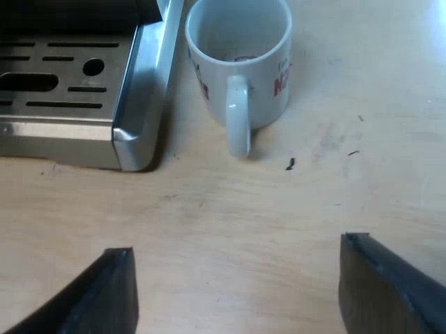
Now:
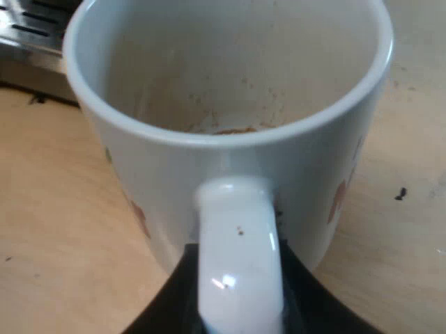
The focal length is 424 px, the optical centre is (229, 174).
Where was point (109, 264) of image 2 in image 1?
[48, 284]
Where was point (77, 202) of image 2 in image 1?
[10, 237]
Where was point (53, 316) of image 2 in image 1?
out of view
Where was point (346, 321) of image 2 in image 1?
on the gripper
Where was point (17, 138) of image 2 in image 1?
out of view
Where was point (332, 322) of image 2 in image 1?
on the gripper
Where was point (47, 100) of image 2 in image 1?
out of view
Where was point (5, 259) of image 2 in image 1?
out of view
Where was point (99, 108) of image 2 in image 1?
moved
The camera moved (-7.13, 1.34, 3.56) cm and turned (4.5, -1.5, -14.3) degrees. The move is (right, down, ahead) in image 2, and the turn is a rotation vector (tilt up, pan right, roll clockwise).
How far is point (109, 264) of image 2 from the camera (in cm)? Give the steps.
In image 1: (48, 284)
Lens distortion: small
With the camera's turn undone = (48, 284) rotated by (-4.5, 1.5, 14.3) degrees = (32, 271)
Disparity in x = 32 - 109 = -77 px
Pixels from centre = 32 - 229 = -197 px
Depth = (focal length × move right - pixels from centre × move ahead) / disparity = (424 × (-7.13) - (-197) × 3.56) / (-77) = (-3023.12 - (-701.32)) / (-77) = -2321.8 / (-77) = 30.2 cm
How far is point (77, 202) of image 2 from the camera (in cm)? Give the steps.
In image 1: (10, 237)
Lens distortion: small
With the camera's turn undone = (10, 237) rotated by (-4.5, 1.5, 14.3) degrees = (9, 215)
Disparity in x = 9 - 77 = -68 px
Pixels from centre = 9 - 229 = -220 px
Depth = (focal length × move right - pixels from centre × move ahead) / disparity = (424 × (-7.13) - (-220) × 3.56) / (-68) = (-3023.12 - (-783.2)) / (-68) = -2239.92 / (-68) = 32.9 cm
